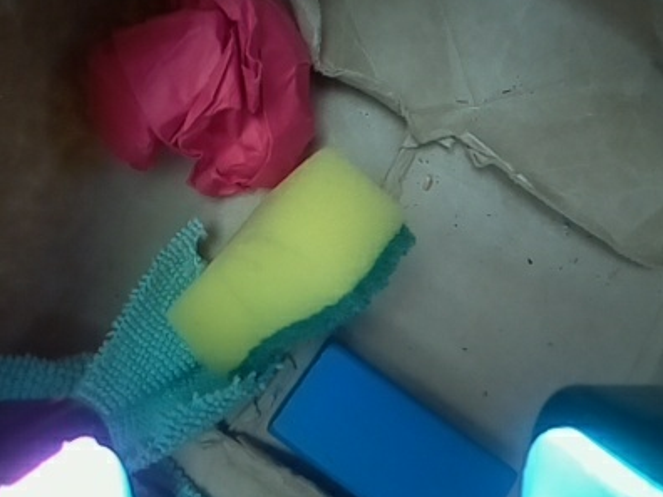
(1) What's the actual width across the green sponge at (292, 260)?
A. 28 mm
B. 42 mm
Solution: A
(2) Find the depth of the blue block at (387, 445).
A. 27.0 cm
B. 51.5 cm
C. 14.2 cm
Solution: C
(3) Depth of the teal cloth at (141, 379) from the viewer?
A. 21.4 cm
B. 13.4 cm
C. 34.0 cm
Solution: B
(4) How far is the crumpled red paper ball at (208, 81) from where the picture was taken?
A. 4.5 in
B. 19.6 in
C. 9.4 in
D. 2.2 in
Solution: A
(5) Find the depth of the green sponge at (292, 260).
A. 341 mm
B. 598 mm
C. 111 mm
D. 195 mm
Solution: C
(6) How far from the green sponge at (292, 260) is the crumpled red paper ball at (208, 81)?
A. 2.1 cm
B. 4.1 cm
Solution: B
